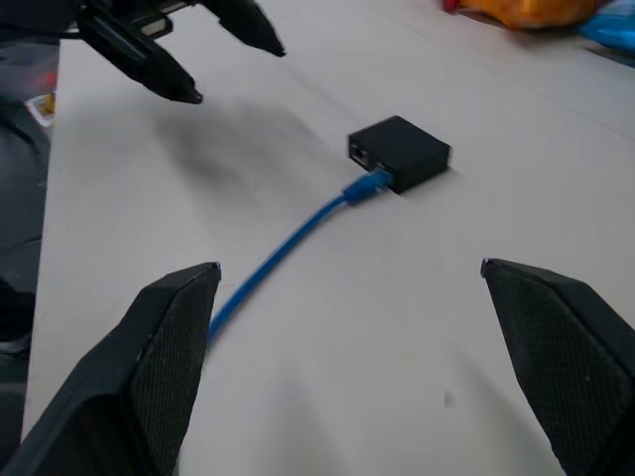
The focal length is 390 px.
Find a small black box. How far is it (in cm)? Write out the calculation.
Location: (393, 144)
Edge pixels: (368, 127), (432, 177)
Size in the image = √((432 - 368)² + (177 - 127)²) = 81 px
True size ≈ 5.6 cm
Distance = focal length × true size / size in the image = 390 × 5.6 / 81 = 27.0 cm
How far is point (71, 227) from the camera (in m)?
0.250
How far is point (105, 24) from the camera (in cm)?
21.0
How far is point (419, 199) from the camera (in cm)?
24.0
